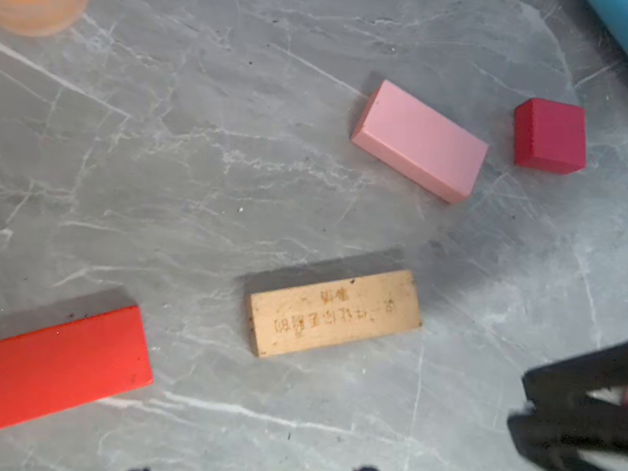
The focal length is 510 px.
Question: From the camera, how far is the point at (462, 256) in cm? No need to be exact.
Answer: ~27 centimeters

Question: i need the depth for the point at (525, 73)
Use cm. No need to be exact.
Answer: ~29 centimeters

Question: What is the depth value of the point at (129, 82) in cm? No need to be exact.
Answer: ~23 centimeters

